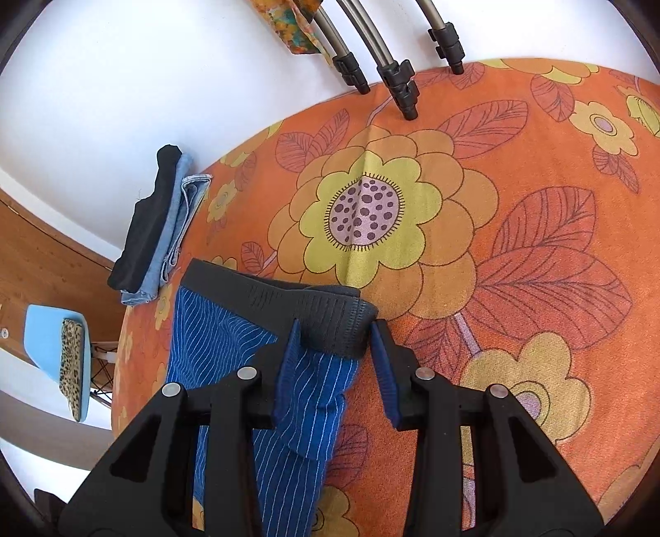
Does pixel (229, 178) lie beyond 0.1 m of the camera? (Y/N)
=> Y
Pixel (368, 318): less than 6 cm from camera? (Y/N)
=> N
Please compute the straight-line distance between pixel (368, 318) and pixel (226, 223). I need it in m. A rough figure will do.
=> 0.21 m
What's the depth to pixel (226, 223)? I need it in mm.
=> 266 mm
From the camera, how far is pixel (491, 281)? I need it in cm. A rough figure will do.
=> 11 cm
